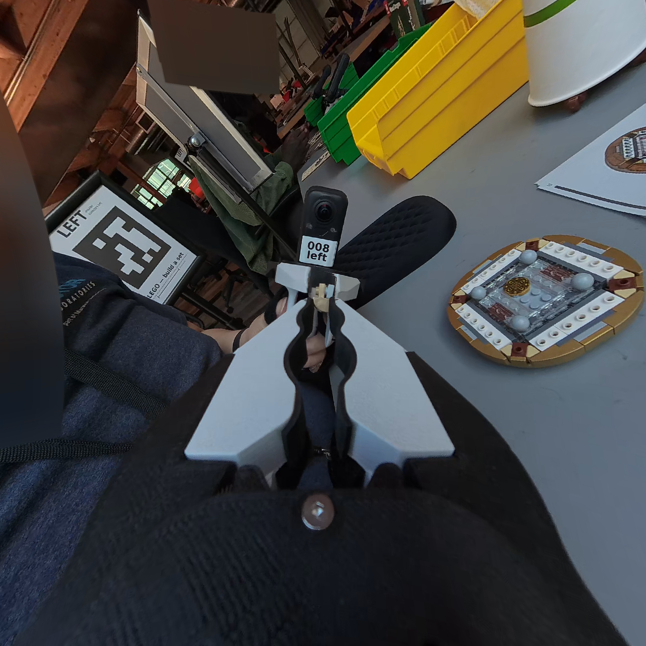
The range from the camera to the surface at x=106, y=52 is 3.56 meters.
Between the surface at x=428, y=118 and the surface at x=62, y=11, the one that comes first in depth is the surface at x=428, y=118.
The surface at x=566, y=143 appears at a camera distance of 0.26 meters.
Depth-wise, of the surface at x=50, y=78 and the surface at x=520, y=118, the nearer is the surface at x=520, y=118.
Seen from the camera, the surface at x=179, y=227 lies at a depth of 1.10 meters.
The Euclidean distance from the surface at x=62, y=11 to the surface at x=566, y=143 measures 5.76 meters.
